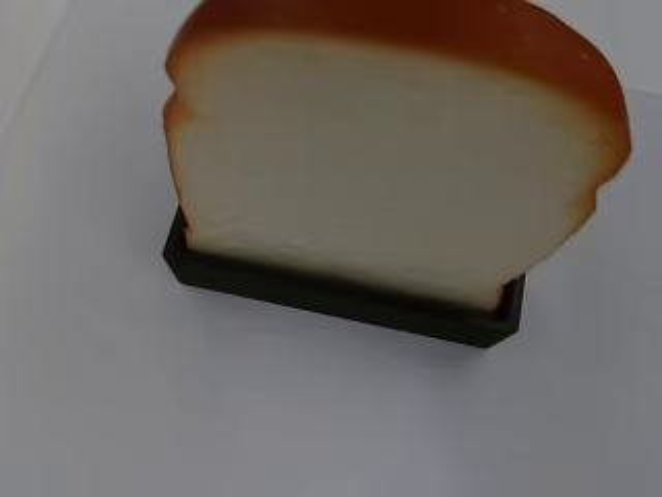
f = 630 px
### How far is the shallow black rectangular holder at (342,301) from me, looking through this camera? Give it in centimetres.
21.7 centimetres.

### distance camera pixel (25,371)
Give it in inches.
8.6 inches.

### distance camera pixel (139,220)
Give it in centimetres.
24.1 centimetres.

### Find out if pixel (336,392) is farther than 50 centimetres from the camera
No.

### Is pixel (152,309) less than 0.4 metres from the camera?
Yes.

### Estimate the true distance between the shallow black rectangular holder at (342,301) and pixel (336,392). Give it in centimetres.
3.3 centimetres.

